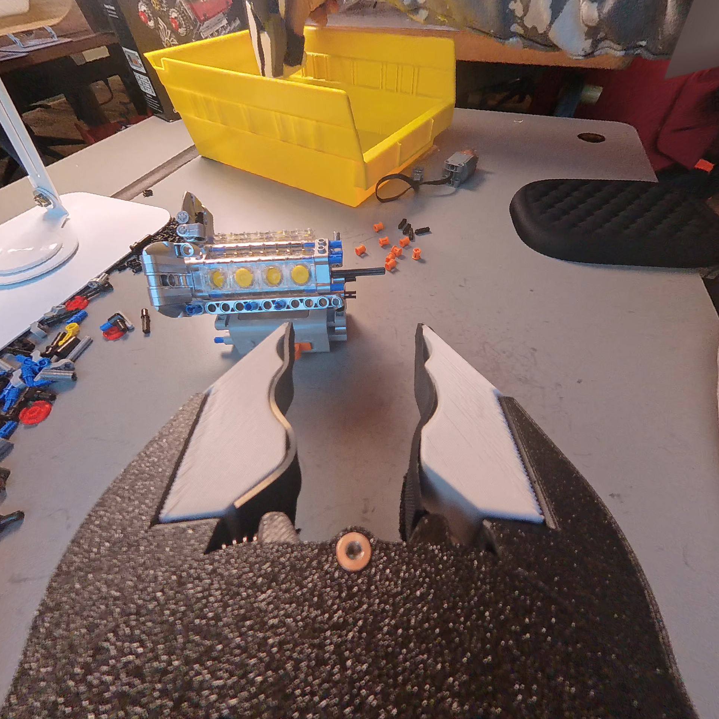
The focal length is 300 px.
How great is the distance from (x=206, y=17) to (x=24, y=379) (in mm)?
595

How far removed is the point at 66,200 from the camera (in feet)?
1.139

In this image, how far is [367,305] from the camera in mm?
249

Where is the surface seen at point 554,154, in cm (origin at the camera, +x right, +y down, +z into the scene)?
(26.1, -27.5, 40.6)

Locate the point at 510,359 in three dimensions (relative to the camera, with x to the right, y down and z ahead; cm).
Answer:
(10.7, 0.0, 21.5)

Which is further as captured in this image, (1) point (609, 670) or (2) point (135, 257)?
(2) point (135, 257)

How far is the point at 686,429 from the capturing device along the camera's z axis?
7.18 inches

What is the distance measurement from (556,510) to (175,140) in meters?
0.625

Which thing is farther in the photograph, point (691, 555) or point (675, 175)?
point (675, 175)

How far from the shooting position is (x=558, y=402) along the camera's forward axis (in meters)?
0.195

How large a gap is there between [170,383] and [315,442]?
11.2 cm

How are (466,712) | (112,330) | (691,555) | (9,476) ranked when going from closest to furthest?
(466,712) < (691,555) < (9,476) < (112,330)

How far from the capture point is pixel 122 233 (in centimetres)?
30.7

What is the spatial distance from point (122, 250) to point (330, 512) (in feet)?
1.019

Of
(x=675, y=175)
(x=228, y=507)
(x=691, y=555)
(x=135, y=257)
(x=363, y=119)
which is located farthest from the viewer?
(x=675, y=175)

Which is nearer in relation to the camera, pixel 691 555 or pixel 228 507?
pixel 228 507

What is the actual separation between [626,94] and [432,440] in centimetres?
104.2

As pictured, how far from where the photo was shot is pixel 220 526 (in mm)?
60

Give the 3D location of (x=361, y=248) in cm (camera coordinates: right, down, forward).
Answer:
(0.2, -10.4, 28.3)

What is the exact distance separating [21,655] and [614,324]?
381mm

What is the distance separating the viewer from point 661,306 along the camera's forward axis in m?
0.242

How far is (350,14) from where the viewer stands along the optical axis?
0.551 meters

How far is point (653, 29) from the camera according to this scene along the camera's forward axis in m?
0.275
